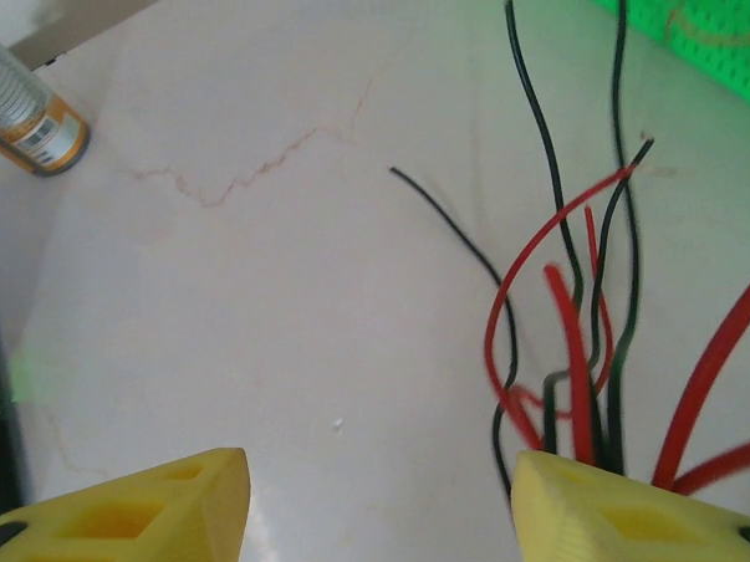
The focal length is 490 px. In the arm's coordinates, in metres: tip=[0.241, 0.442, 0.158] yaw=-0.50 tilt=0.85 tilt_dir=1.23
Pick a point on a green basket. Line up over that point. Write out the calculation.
Green basket: at (713, 34)
Where the gripper would land: (433, 480)
Offset right in the picture ≈ 0.144 m
Offset up in the picture ≈ 0.200 m
Picture right, in the arm's axes = (cos(yaw), sin(yaw)) = (cos(-0.50), sin(-0.50)) = (0.878, -0.479)
Picture up, in the arm's axes = (-sin(yaw), cos(yaw)) = (0.479, 0.878)
Move = offset right × picture right + offset up × picture up = 0.144 × (0.878, -0.479) + 0.200 × (0.479, 0.878) = (0.222, 0.107) m
Target = tip + move = (0.241, 0.442) + (0.222, 0.107) = (0.463, 0.549) m
Distance to move = √(0.222² + 0.107²) = 0.246 m
Lined up before the move (within 0.02 m)? 0.246 ≥ 0.02, so no
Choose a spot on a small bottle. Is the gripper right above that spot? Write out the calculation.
Small bottle: at (26, 123)
Where the gripper would land: (433, 480)
Offset right in the picture ≈ -0.242 m
Offset up in the picture ≈ 0.205 m
Picture right, in the arm's axes = (cos(yaw), sin(yaw)) = (cos(-0.50), sin(-0.50)) = (0.878, -0.479)
Picture up, in the arm's axes = (-sin(yaw), cos(yaw)) = (0.479, 0.878)
Move = offset right × picture right + offset up × picture up = -0.242 × (0.878, -0.479) + 0.205 × (0.479, 0.878) = (-0.114, 0.296) m
Target = tip + move = (0.241, 0.442) + (-0.114, 0.296) = (0.127, 0.738) m
Distance to move = √((-0.114)² + 0.296²) = 0.317 m
Lined up (within 0.02 m)? 0.317 ≥ 0.02, so no
